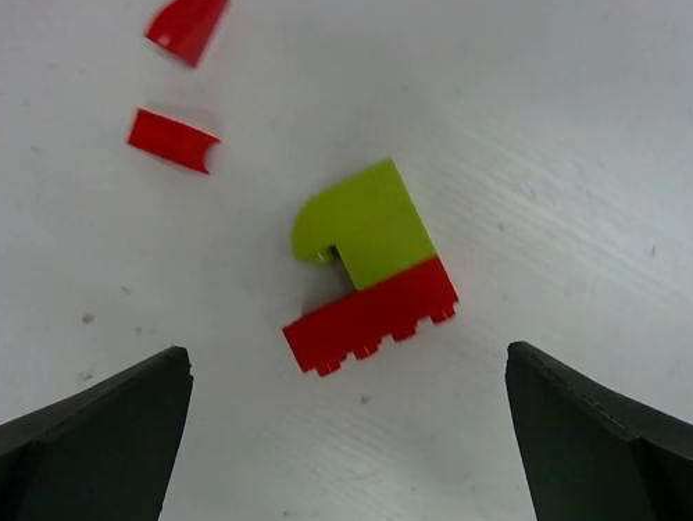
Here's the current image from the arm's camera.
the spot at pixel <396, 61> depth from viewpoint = 8.8 inches
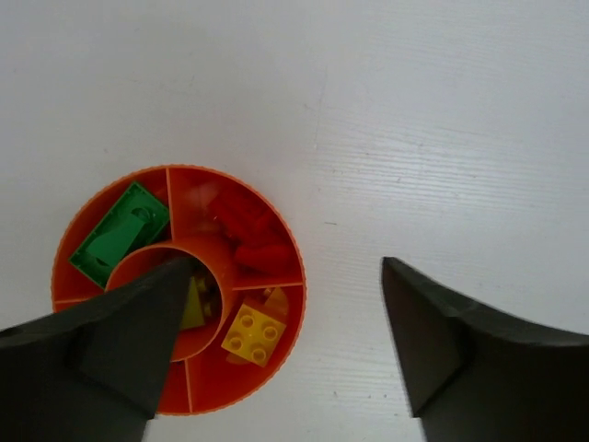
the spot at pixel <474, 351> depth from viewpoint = 2.8 inches
